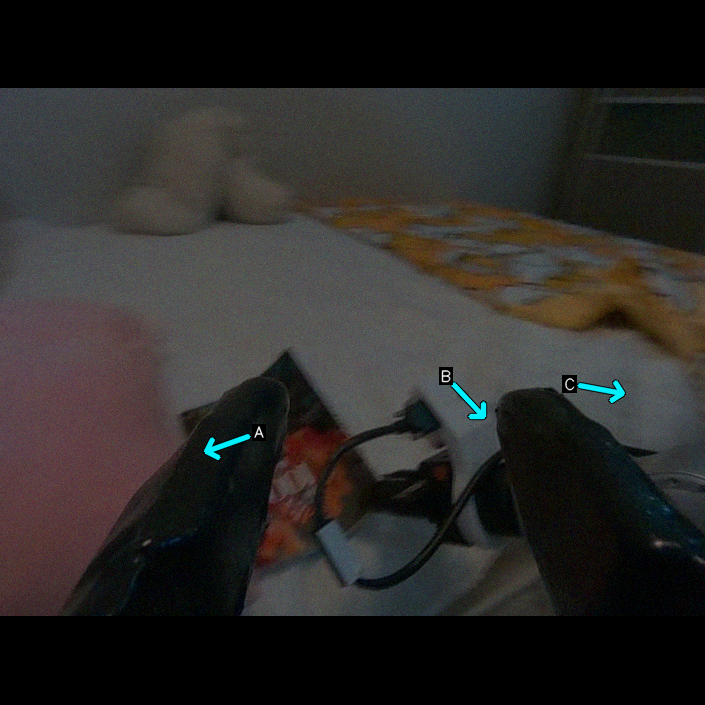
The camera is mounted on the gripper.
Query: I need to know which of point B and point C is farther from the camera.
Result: Point C is further away.
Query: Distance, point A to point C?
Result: 70.6 centimetres or so.
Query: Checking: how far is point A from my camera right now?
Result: About 7.1 centimetres from the camera.
